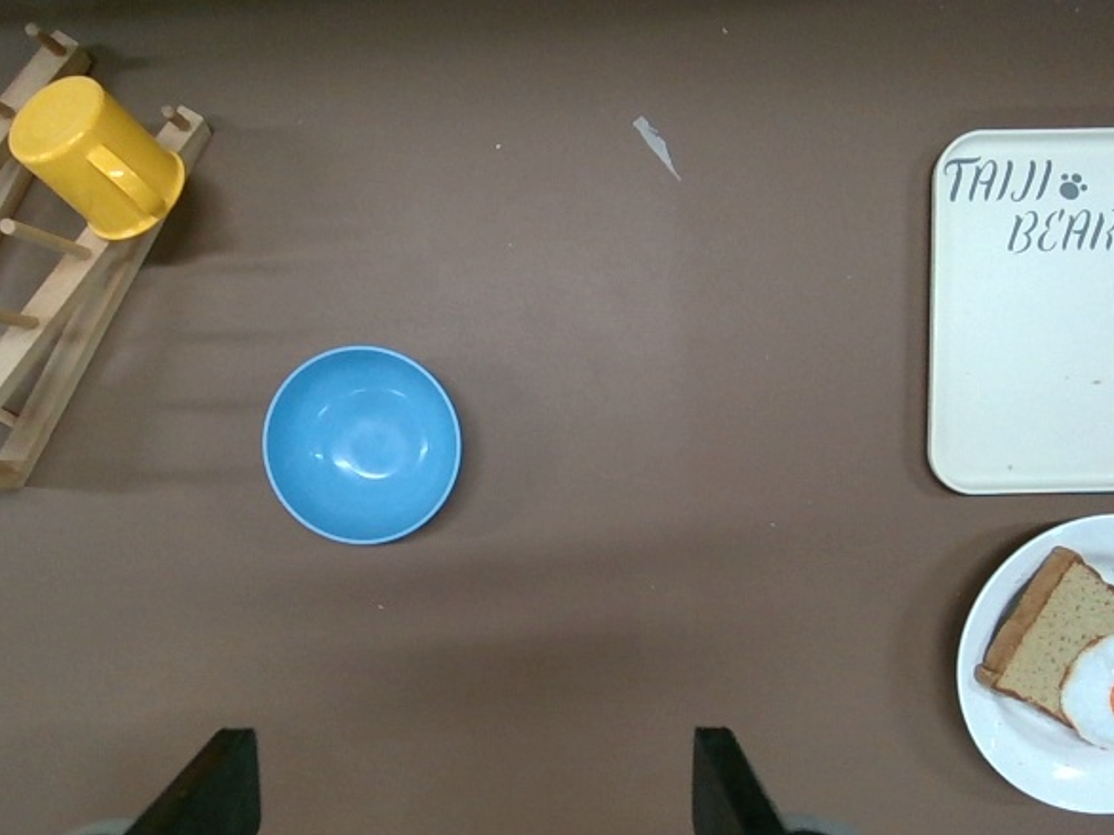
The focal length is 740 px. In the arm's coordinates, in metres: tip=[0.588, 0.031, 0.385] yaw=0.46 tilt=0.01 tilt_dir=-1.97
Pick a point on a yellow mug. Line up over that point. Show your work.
Yellow mug: pixel (73, 134)
Spot straight below the gripper: (516, 498)
Error right in the image ≈ -0.248 m
Error up in the image ≈ 0.234 m
Image right, in the arm's axes = (cos(yaw), sin(yaw)) = (cos(0.46), sin(0.46)) = (0.896, 0.444)
Image up, in the arm's axes = (-sin(yaw), cos(yaw)) = (-0.444, 0.896)
Move = error right * image right + error up * image up = -0.248 * (0.896, 0.444) + 0.234 * (-0.444, 0.896) = (-0.326, 0.100) m
Goal = tip + move = (0.588, 0.031) + (-0.326, 0.100) = (0.262, 0.131) m
Length of the move = sqrt((-0.326)^2 + 0.100^2) = 0.341 m
Lined up already (within 0.02 m)? 0.341 >= 0.02, so no
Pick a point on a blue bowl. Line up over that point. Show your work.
Blue bowl: pixel (360, 438)
Spot straight below the gripper: (516, 498)
Error right in the image ≈ -0.112 m
Error up in the image ≈ 0.049 m
Image right, in the arm's axes = (cos(yaw), sin(yaw)) = (cos(0.46), sin(0.46)) = (0.896, 0.444)
Image up, in the arm's axes = (-sin(yaw), cos(yaw)) = (-0.444, 0.896)
Move = error right * image right + error up * image up = -0.112 * (0.896, 0.444) + 0.049 * (-0.444, 0.896) = (-0.122, -0.006) m
Goal = tip + move = (0.588, 0.031) + (-0.122, -0.006) = (0.466, 0.025) m
Length of the move = sqrt((-0.122)^2 + (-0.006)^2) = 0.122 m
Lined up already (within 0.02 m)? 0.122 >= 0.02, so no
